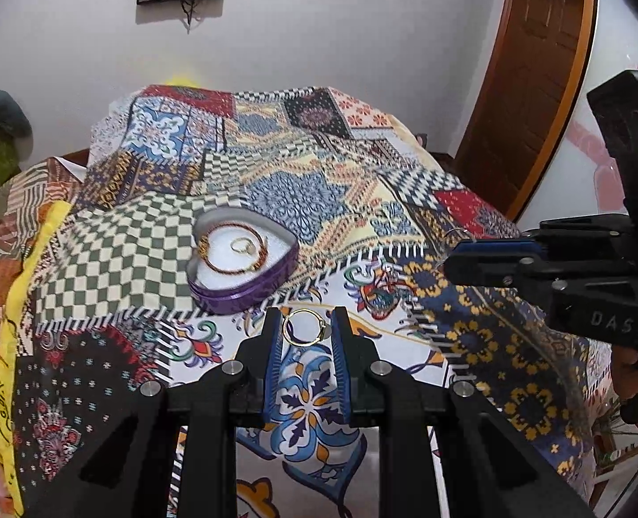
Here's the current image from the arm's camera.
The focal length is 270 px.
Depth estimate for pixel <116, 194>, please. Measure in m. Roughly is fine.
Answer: 0.31
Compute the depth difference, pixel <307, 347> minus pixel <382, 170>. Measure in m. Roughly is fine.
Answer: -0.18
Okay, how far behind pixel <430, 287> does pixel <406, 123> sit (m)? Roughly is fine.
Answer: 1.47
